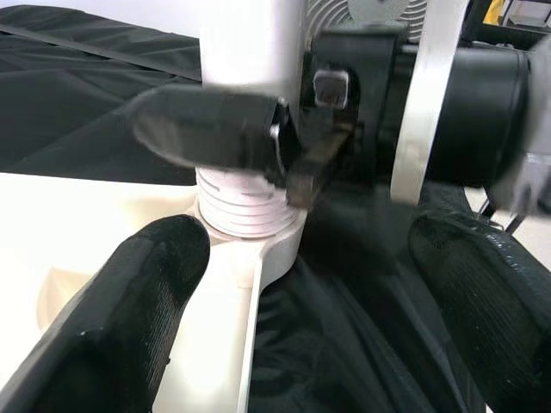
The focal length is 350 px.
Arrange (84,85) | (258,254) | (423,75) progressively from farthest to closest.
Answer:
(84,85) > (258,254) > (423,75)

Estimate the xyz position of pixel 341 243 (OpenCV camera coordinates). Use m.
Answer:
(0.042, 0.025, 0.234)

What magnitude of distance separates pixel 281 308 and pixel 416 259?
11.5cm

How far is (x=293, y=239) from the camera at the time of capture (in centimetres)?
19.0

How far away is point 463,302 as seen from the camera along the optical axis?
72 mm

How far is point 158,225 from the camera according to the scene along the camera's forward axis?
8.6 cm

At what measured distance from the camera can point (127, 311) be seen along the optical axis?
6.1 centimetres

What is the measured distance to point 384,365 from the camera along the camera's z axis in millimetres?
177

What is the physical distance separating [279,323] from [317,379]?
35 millimetres

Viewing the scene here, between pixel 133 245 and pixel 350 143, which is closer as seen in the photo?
pixel 133 245

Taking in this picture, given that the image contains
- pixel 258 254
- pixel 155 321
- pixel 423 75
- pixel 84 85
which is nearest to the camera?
pixel 155 321

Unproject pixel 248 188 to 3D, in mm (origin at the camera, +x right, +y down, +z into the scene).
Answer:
(-14, -8, 154)

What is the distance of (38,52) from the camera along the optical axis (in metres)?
0.449

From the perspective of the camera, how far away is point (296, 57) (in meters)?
0.128

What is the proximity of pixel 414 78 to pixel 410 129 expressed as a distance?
14 millimetres

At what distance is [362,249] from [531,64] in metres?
0.151

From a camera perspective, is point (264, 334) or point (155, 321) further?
point (264, 334)

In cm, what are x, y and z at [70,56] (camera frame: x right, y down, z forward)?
(-27.6, -19.8, 44.6)

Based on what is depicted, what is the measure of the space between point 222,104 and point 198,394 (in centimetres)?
12.8

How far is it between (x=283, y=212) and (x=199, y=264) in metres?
0.086

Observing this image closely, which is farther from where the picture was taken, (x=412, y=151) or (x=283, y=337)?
(x=283, y=337)

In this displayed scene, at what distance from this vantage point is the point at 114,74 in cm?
40.4

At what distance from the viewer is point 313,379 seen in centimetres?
17.0
